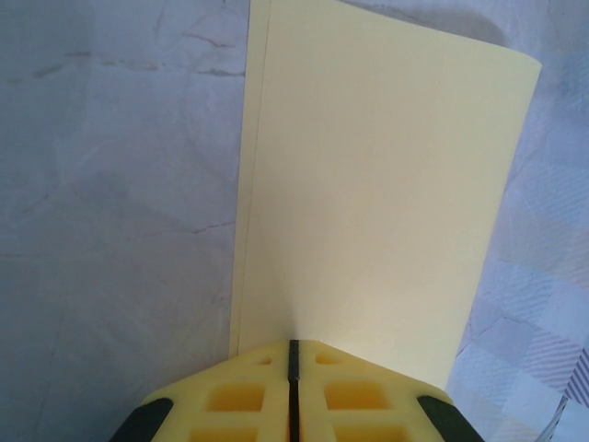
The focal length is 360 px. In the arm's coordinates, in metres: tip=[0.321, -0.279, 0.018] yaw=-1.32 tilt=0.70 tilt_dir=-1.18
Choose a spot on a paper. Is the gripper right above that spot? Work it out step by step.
Paper: pixel (377, 156)
Going straight down, the gripper lands at: (290, 357)
Offset right in the picture ≈ 0.026 m
Offset up in the picture ≈ 0.049 m
Picture right, in the arm's axes = (cos(yaw), sin(yaw)) = (cos(-1.32), sin(-1.32)) = (0.248, -0.969)
Picture up, in the arm's axes = (-sin(yaw), cos(yaw)) = (0.969, 0.248)
Move = offset right × picture right + offset up × picture up = 0.026 × (0.248, -0.969) + 0.049 × (0.969, 0.248) = (0.054, -0.013) m
Target = tip + move = (0.321, -0.279) + (0.054, -0.013) = (0.375, -0.292) m
Length of the move = √(0.054² + (-0.013)²) = 0.056 m
Lined up (within 0.02 m)? 0.056 ≥ 0.02, so no
